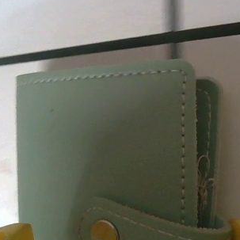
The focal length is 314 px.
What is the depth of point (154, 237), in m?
0.085
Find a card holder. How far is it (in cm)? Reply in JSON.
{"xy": [107, 160], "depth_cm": 9.4}
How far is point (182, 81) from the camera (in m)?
0.083
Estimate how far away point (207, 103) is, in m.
0.098
